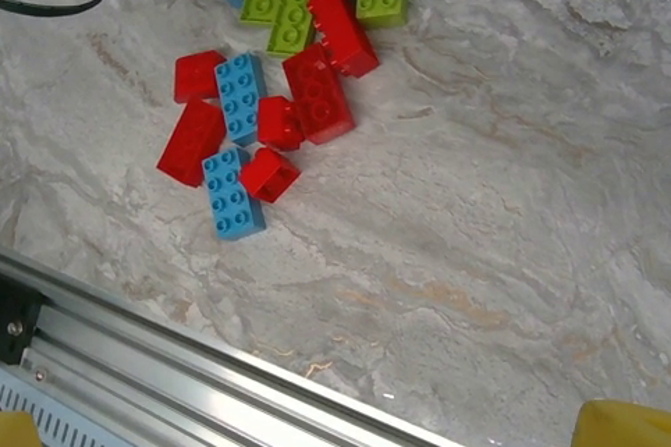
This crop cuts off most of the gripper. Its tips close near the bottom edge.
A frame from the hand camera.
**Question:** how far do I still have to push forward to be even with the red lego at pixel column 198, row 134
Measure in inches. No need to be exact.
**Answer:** 13 inches

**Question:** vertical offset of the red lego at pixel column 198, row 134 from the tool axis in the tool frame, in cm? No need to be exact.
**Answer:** down 4 centimeters

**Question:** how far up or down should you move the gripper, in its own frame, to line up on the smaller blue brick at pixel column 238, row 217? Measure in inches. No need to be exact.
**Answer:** down 4 inches

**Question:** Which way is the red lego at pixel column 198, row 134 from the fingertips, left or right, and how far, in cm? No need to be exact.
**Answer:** left 8 centimeters

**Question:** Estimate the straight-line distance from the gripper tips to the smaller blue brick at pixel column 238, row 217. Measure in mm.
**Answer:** 307 millimeters

